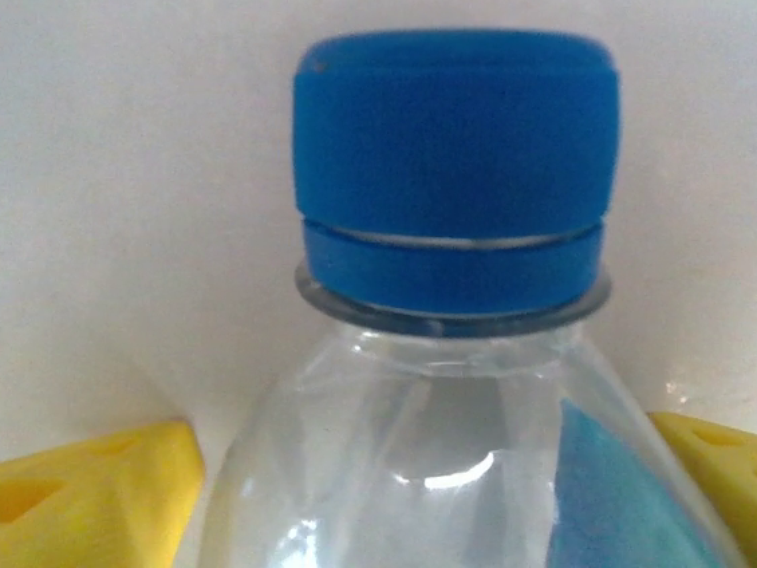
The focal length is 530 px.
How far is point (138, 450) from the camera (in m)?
0.077
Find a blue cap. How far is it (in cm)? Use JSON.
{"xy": [456, 152], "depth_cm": 6.9}
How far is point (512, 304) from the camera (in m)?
0.076
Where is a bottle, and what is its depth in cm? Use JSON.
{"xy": [456, 430], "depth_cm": 7.8}
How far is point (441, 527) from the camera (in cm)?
7.4
